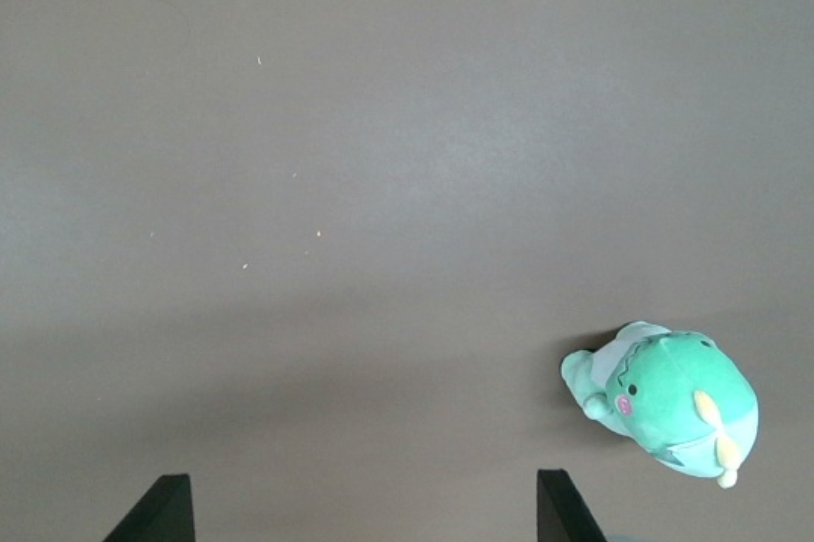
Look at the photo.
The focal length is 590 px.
Q: The green plush toy: how long?
A: ~15.2 cm.
Q: Quick check: width of the green plush toy?
A: ~9.5 cm.
Q: What's the camera's distance to the green plush toy?
A: ~43.0 cm.
